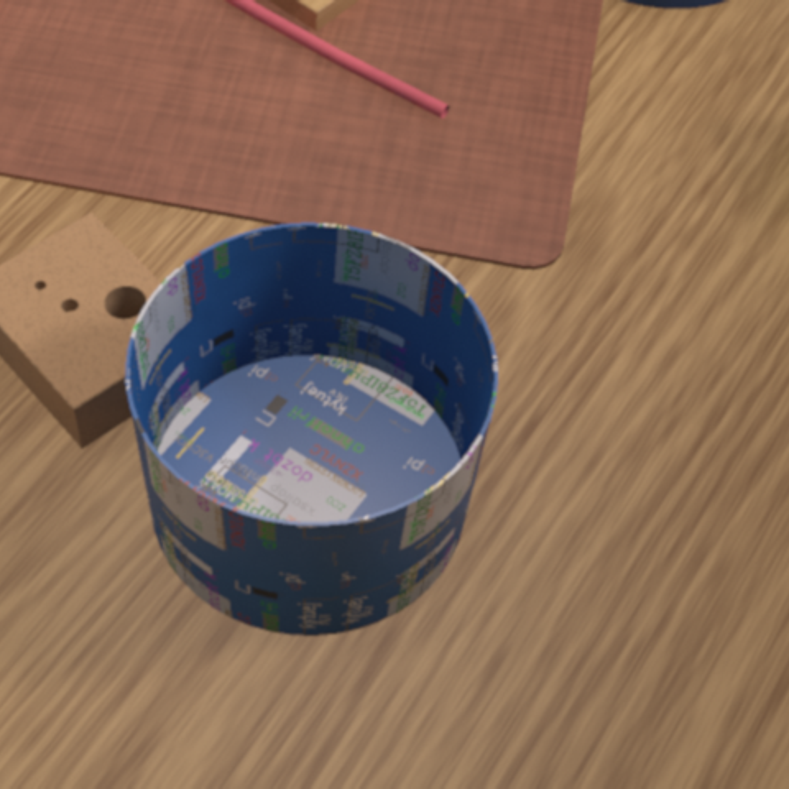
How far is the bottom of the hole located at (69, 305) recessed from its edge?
0.007 m
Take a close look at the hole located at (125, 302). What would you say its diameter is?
0.016 m
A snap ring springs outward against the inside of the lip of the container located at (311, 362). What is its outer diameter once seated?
0.114 m
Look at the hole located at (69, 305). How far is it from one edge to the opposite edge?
0.006 m
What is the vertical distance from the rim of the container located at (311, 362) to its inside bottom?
0.072 m
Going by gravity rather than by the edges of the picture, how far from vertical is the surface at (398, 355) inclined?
1°
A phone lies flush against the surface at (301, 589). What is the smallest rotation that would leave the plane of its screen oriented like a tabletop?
89°
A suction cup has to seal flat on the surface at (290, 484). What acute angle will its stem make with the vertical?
0°
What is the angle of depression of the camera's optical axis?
55°
